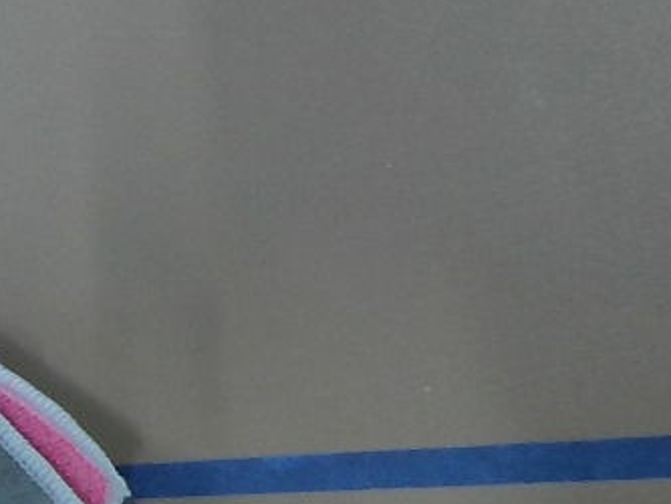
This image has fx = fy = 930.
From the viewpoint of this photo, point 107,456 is 27.2 centimeters away.
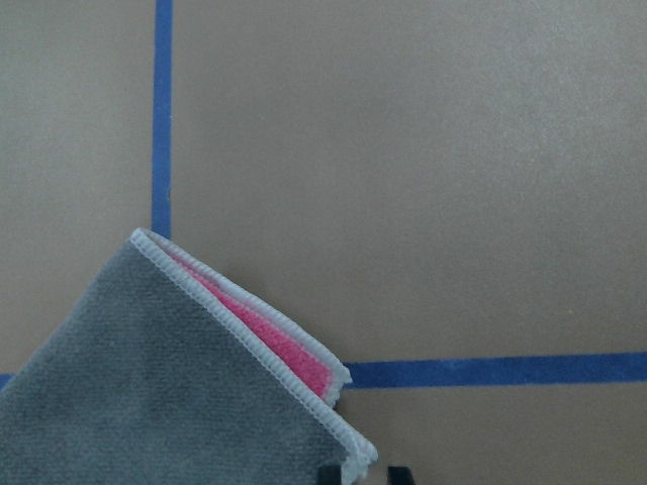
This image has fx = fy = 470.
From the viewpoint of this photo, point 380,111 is 20.4 centimeters away.
